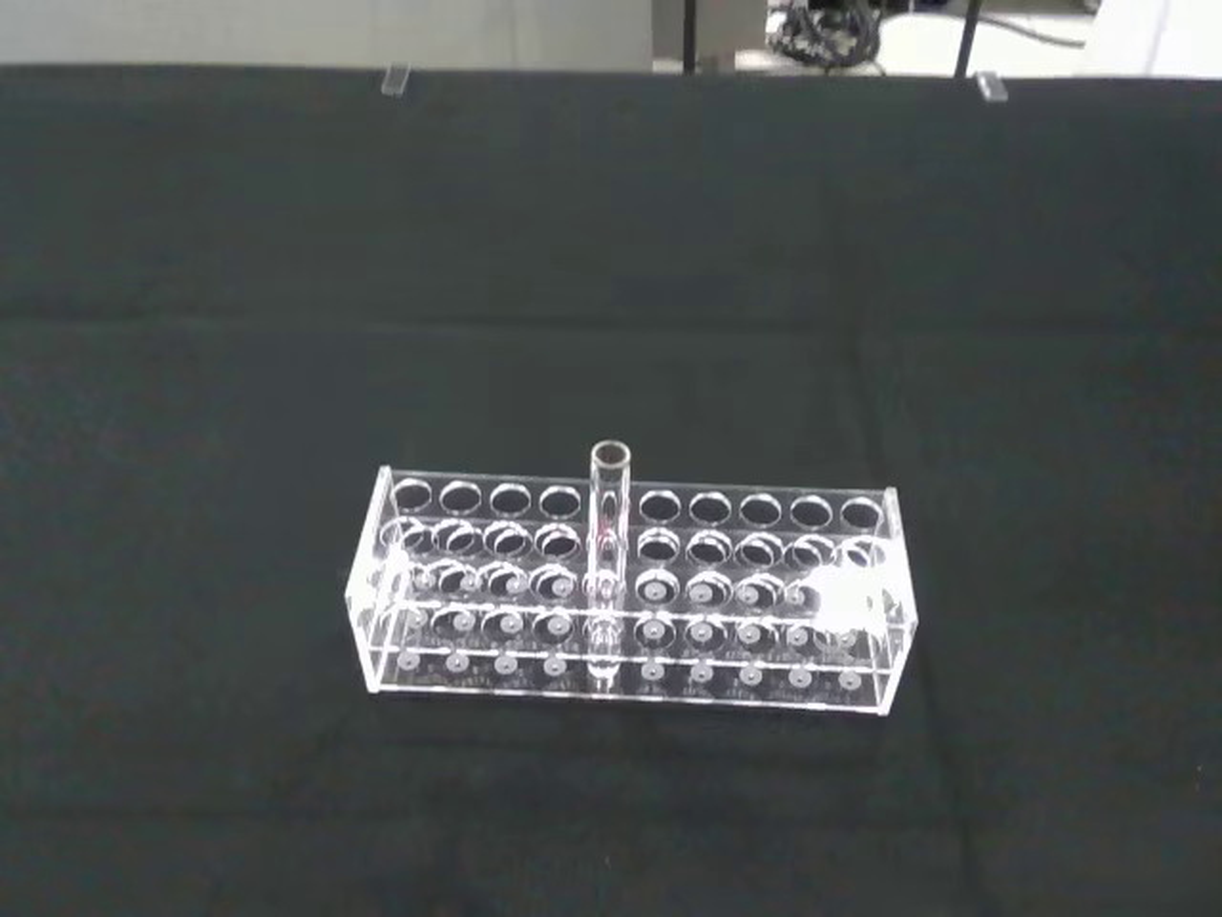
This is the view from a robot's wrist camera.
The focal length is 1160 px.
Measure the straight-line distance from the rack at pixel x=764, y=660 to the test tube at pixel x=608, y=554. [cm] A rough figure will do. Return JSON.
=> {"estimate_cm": 10}
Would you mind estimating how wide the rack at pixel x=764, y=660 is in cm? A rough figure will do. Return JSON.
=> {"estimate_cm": 11}
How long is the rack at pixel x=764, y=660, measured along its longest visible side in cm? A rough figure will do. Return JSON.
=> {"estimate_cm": 25}
